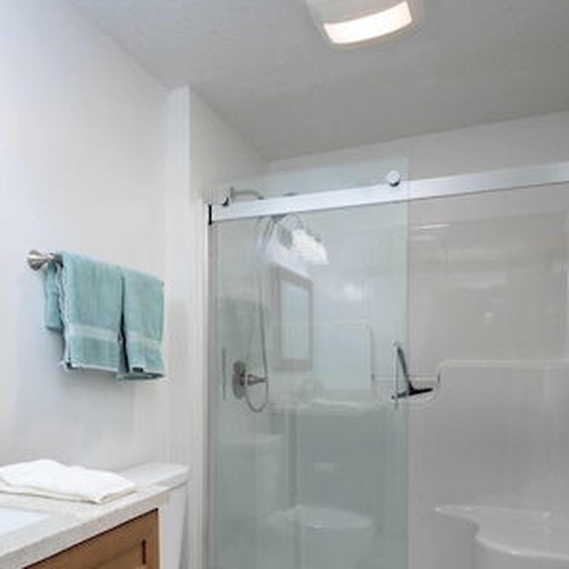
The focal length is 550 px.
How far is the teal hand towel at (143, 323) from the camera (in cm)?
188.2
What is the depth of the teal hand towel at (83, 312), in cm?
167.3
